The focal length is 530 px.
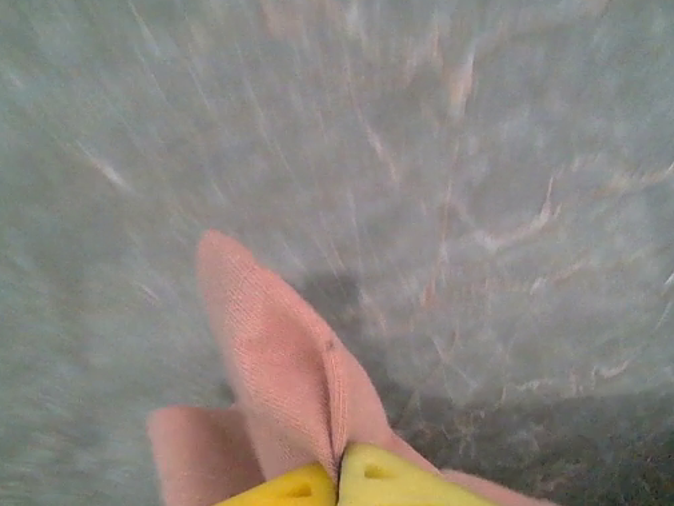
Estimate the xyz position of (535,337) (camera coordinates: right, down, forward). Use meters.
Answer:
(0.075, 0.032, 0.197)

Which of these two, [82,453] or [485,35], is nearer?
[82,453]

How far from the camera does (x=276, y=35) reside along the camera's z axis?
207 millimetres

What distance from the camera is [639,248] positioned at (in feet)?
0.662

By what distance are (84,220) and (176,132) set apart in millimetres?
48

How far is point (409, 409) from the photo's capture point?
19.3 cm

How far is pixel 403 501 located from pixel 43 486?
0.176 metres

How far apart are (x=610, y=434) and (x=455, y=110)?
0.448 ft

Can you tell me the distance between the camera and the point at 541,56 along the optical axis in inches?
8.21

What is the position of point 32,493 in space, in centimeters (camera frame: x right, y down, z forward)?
(-11.2, 8.9, 18.7)

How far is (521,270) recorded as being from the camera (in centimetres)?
20.0

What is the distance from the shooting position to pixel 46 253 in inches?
7.70

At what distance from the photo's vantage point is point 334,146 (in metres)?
0.203

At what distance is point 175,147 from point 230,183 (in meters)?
0.025

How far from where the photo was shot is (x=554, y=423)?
19.4 cm

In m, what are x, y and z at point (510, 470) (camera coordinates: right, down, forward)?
(0.065, 0.081, 0.192)

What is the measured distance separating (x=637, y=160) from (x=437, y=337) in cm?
10.4

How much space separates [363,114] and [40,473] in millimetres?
181

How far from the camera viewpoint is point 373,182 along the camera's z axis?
202mm
